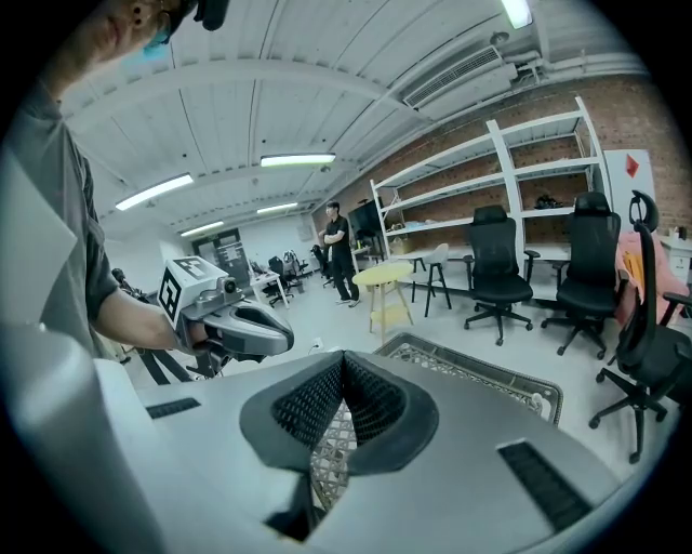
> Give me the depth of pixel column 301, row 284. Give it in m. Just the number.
4.634
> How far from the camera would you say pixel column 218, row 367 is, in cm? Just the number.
16.8
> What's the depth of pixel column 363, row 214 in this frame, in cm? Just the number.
361.4
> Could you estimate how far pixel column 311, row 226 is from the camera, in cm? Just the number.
607.2
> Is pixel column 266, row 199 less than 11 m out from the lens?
Yes
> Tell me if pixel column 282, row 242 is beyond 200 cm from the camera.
Yes
